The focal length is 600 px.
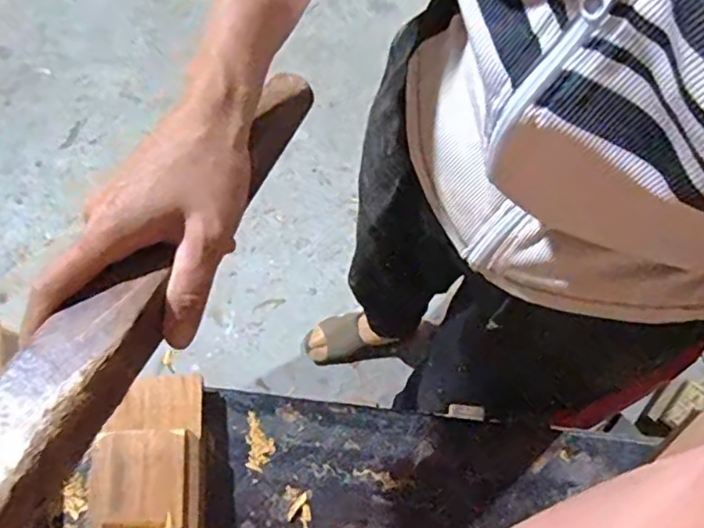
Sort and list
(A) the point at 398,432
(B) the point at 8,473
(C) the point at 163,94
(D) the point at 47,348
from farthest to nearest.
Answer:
(C) the point at 163,94 > (A) the point at 398,432 > (D) the point at 47,348 > (B) the point at 8,473

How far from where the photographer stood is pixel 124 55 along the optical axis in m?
1.455

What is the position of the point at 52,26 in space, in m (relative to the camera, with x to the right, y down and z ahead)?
(-0.715, -0.557, 1.469)

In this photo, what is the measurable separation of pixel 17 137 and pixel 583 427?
4.306ft

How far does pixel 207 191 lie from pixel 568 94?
0.166 meters

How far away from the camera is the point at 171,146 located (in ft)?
0.998

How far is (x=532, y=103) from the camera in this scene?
0.247m

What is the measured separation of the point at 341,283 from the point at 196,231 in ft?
3.222

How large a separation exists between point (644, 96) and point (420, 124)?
0.633 ft

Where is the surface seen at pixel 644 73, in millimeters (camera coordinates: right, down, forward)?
(102, -65, 224)

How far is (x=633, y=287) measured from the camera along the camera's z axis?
36.0 centimetres

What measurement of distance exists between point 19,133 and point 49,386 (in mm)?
1295

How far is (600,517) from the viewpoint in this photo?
11.02 inches

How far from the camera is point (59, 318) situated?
279 millimetres

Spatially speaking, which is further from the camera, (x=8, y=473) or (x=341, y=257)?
(x=341, y=257)

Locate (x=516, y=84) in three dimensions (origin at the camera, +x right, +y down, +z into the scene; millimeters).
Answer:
(65, -69, 249)

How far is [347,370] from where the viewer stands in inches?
47.67

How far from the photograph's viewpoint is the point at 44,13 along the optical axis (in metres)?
1.481

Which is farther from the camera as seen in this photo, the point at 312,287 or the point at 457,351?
the point at 312,287

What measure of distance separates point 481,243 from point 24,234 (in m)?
1.185

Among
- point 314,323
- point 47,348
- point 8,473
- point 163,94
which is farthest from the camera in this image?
point 163,94

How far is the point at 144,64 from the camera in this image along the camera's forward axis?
56.71 inches
